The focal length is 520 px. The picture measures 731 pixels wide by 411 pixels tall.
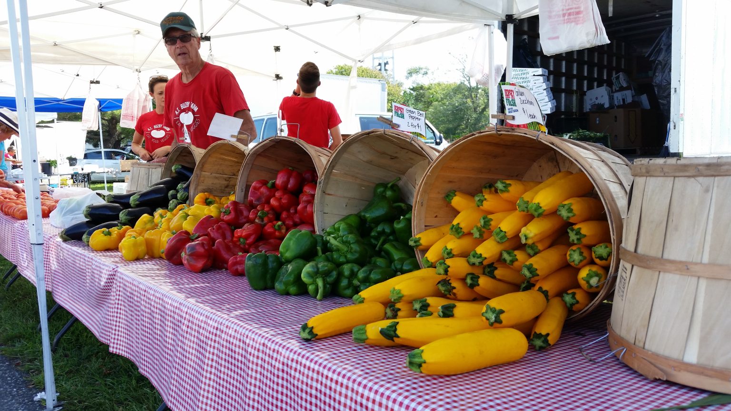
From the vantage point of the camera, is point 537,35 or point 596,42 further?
point 537,35

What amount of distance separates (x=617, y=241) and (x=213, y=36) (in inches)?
317

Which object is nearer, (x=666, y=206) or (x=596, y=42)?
(x=666, y=206)

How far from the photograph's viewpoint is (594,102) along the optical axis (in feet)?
25.3

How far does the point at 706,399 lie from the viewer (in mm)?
956

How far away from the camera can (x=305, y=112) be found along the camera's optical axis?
16.6ft

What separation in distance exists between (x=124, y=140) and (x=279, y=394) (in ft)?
139

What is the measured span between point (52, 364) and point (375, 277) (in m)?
2.09

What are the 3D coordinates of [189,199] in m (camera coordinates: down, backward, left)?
(-0.04, -3.12, 1.05)

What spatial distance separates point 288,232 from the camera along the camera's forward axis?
224 centimetres

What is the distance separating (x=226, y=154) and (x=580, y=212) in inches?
87.6

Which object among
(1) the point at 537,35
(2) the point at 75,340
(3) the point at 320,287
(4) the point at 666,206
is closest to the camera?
(4) the point at 666,206

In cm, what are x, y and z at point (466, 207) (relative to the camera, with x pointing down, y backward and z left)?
(1, -187, -36)

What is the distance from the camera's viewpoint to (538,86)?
21.6ft

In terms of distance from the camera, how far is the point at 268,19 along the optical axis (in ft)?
26.0

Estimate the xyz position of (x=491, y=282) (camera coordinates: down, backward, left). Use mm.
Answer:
(215, -1455, -351)

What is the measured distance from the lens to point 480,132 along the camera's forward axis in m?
1.57

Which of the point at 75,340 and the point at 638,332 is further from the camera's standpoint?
the point at 75,340

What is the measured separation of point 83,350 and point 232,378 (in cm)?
269

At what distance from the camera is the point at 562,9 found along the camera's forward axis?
4895 mm

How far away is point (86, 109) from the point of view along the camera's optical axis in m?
10.9

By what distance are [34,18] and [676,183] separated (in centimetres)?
860

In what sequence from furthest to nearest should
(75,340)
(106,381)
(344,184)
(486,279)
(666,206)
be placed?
(75,340), (106,381), (344,184), (486,279), (666,206)
